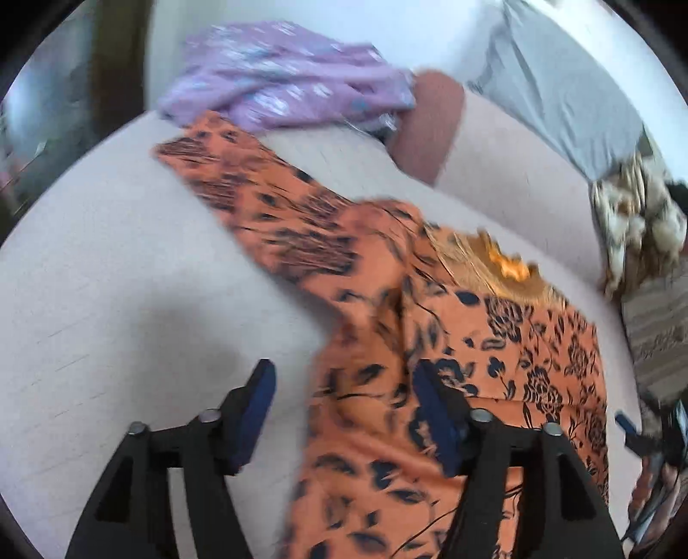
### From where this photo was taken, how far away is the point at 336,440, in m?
0.15 m or so.

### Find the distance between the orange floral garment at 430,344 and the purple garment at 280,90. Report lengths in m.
Straight line: 0.43 m.

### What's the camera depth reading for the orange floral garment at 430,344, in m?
Roughly 0.20 m from the viewpoint.

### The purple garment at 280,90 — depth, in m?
That's 0.33 m.

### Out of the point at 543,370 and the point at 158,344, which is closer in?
Closer: the point at 158,344

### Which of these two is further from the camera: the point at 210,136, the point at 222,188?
That would be the point at 210,136.

